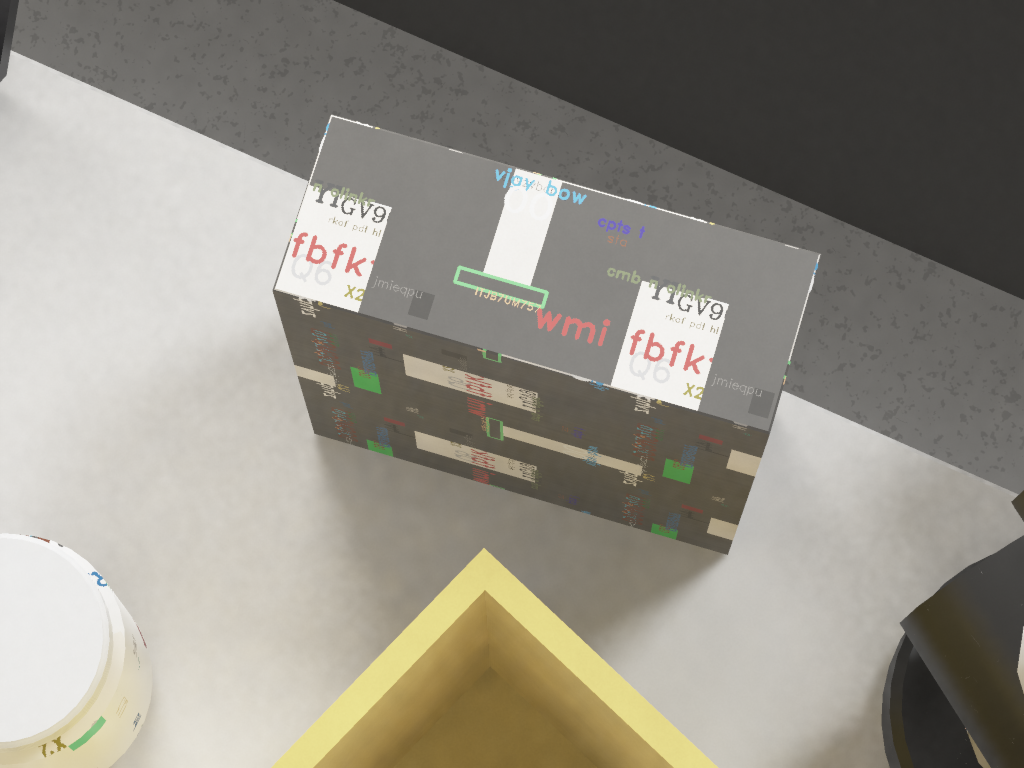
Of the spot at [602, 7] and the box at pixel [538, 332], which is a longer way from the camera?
The spot at [602, 7].
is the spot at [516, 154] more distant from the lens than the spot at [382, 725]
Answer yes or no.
Yes.
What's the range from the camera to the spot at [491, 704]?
46.1 inches.
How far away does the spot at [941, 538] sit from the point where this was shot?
46.8 inches.
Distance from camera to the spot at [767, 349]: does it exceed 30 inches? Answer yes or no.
Yes.
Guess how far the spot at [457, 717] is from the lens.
46.0 inches.
